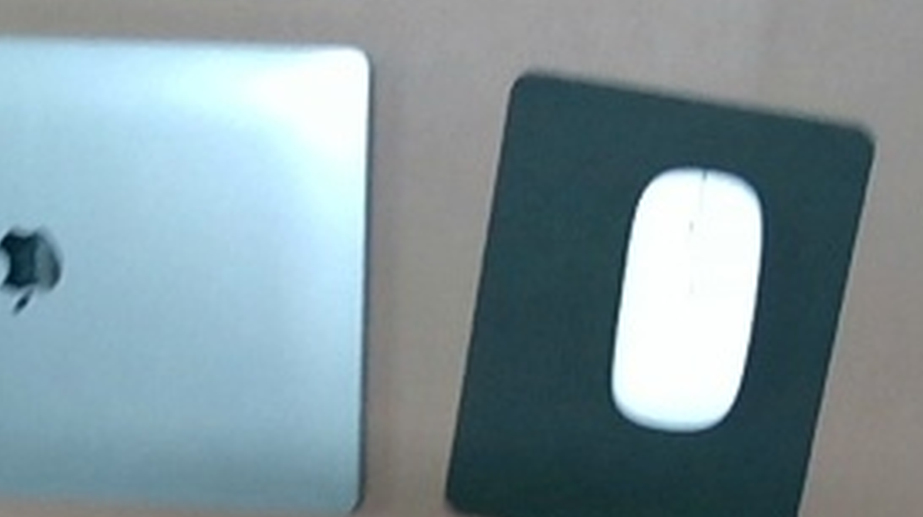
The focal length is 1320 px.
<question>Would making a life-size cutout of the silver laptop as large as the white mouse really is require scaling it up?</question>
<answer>no</answer>
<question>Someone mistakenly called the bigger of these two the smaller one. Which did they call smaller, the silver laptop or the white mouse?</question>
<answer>the silver laptop</answer>
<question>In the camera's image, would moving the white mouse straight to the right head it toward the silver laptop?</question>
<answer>no</answer>
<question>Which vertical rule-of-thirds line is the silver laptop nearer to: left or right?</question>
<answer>left</answer>
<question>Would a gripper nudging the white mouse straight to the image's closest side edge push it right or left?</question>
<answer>right</answer>
